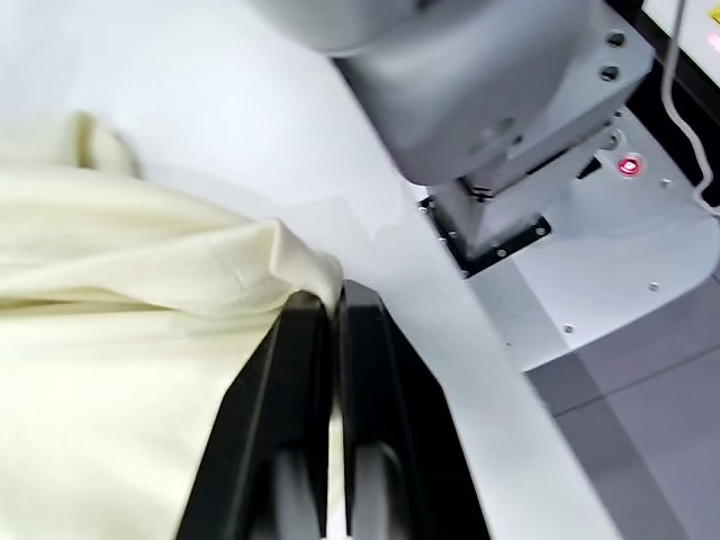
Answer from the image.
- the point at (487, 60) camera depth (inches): 4.1
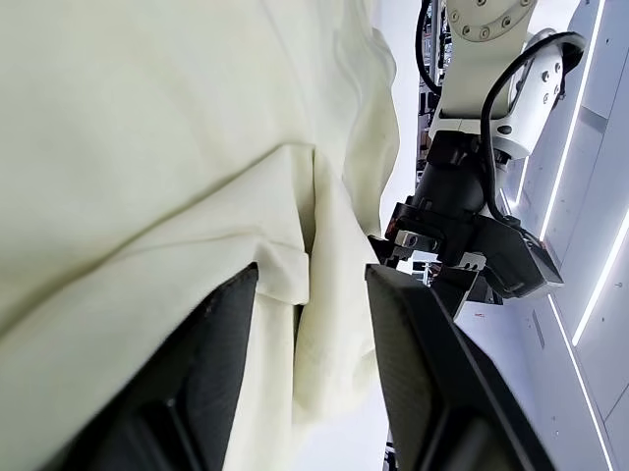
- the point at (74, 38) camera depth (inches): 2.4
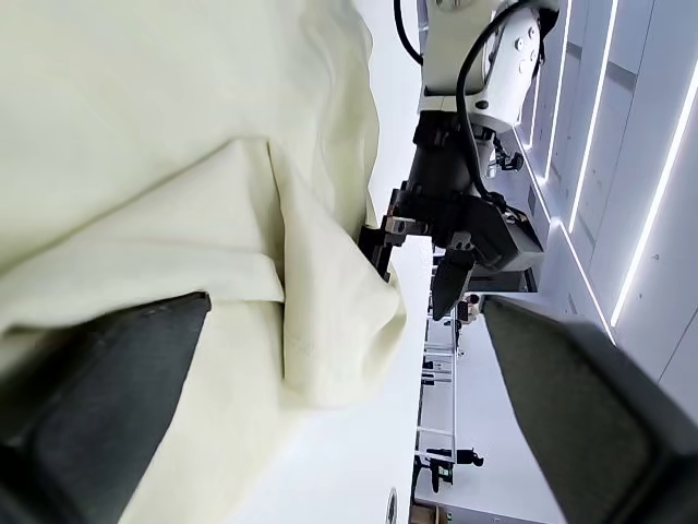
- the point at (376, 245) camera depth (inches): 9.0
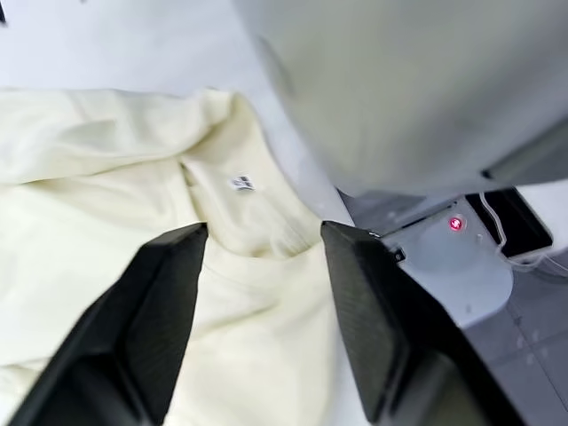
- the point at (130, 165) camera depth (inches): 8.6
